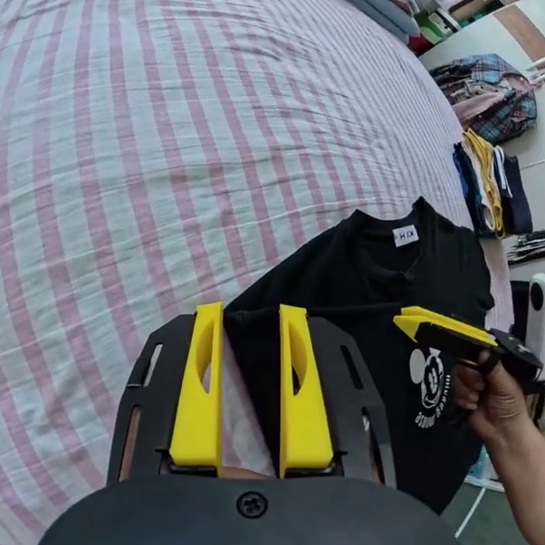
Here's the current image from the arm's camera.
Tell me how far into the scene the surface at (380, 170) sits, measured from the camera.
Answer:
0.319 m
So how far away from us is the surface at (236, 262) in this picture?
Answer:
0.199 m
Does the surface at (313, 293) appear deeper in the image than the surface at (205, 401)?
Answer:
yep
Camera-to-surface at (203, 406) range?
Answer:
0.068 m
